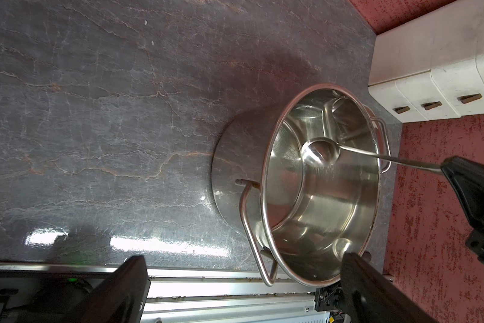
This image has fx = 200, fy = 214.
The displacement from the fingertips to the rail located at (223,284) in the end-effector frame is 3.9cm to the left, 29.8cm down and 17.2cm forward.
